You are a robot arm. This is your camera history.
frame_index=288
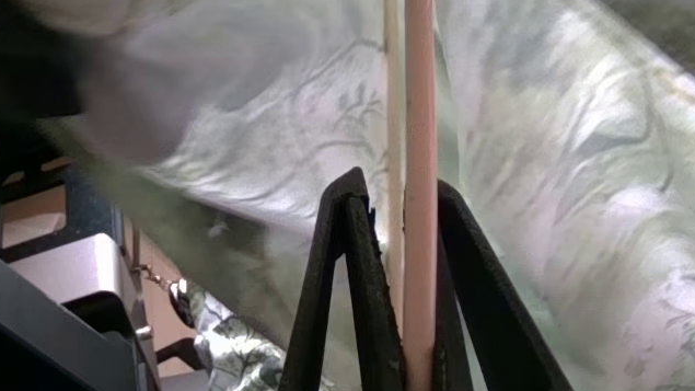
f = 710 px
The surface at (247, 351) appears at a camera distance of 44 centimeters.
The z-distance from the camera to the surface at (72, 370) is 43 centimeters.
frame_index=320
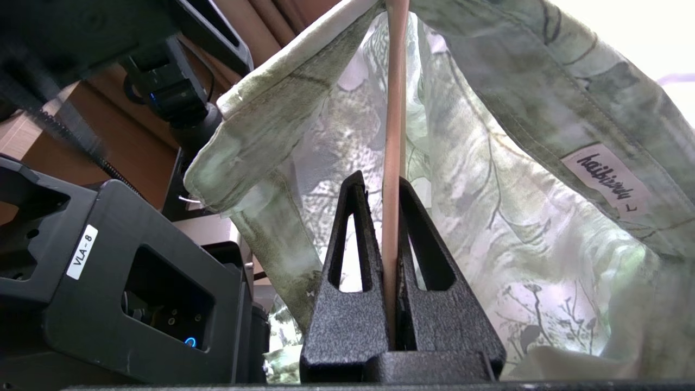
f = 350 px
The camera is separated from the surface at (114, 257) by 28 centimeters.
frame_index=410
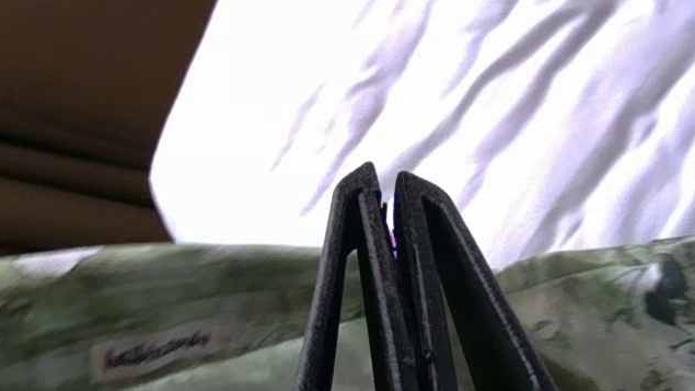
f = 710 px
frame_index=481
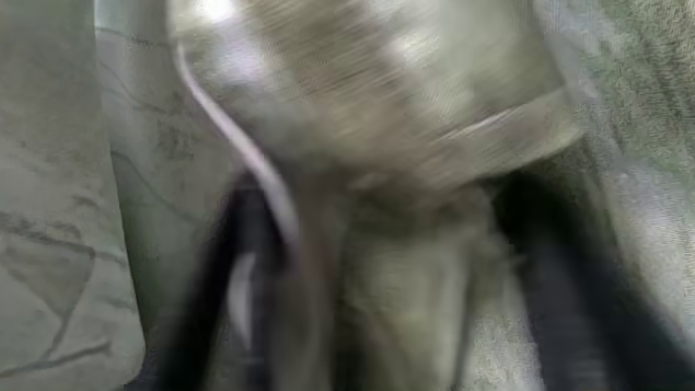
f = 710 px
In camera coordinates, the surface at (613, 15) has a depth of 11 centimeters.
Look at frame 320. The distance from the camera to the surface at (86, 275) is 25 centimeters.
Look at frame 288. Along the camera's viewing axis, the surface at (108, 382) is 47 centimeters out.
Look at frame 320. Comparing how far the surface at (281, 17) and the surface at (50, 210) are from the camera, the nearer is the surface at (50, 210).
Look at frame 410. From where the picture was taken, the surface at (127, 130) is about 159 centimeters away.
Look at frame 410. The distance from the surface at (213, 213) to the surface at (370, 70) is 21 centimeters.
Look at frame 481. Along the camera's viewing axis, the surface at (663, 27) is 11 centimeters out.
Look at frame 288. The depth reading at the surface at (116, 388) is 48 centimeters.
